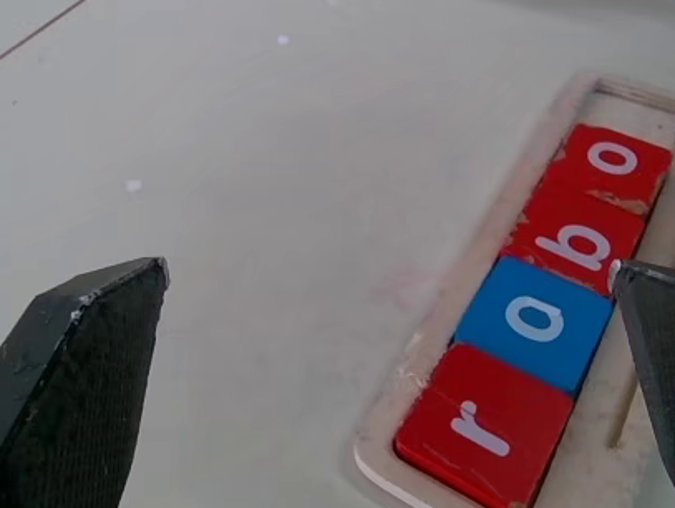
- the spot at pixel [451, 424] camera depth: 152 mm
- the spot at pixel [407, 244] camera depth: 199 mm
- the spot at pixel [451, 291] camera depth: 182 mm
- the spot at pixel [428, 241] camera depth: 200 mm
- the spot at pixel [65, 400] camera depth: 68 mm
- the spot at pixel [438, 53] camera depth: 260 mm
